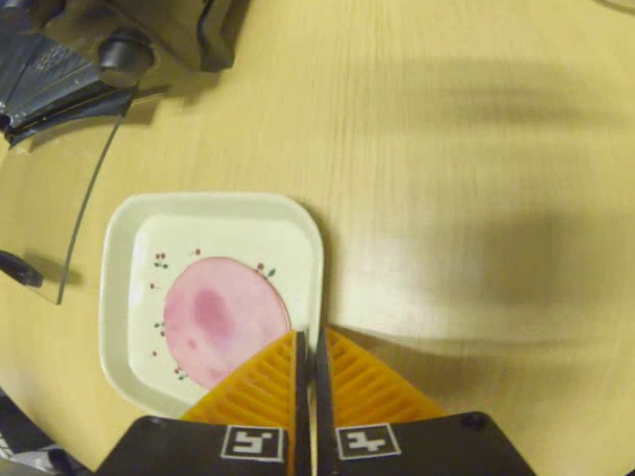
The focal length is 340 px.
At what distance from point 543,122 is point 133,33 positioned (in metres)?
0.227

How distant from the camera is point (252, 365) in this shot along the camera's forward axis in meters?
0.119

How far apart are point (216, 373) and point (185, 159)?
0.149m

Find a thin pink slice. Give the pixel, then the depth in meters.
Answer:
(227, 320), 0.166 meters

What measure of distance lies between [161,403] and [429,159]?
21.8 cm

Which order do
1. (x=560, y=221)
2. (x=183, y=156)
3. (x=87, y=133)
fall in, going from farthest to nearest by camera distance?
(x=87, y=133), (x=183, y=156), (x=560, y=221)

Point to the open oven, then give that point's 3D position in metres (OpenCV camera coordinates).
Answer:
(91, 8), at (-0.111, -0.124, 0.097)

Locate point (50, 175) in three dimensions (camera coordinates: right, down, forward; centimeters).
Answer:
(-27.2, -6.4, 25.7)

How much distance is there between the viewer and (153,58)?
0.495 ft

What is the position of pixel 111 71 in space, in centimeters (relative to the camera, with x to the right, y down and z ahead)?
(-11.3, -10.1, 13.6)

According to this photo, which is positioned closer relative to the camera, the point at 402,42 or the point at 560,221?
the point at 560,221

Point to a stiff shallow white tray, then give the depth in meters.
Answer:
(123, 238), 0.192 meters

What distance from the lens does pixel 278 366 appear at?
120 millimetres

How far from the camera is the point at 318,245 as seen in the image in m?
0.146

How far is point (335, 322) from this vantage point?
0.156 meters

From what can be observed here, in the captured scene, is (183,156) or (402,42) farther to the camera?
(183,156)

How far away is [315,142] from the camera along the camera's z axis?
6.81 inches

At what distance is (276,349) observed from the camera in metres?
0.133

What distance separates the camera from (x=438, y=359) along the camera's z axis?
138 mm

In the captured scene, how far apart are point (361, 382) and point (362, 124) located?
5.47 inches
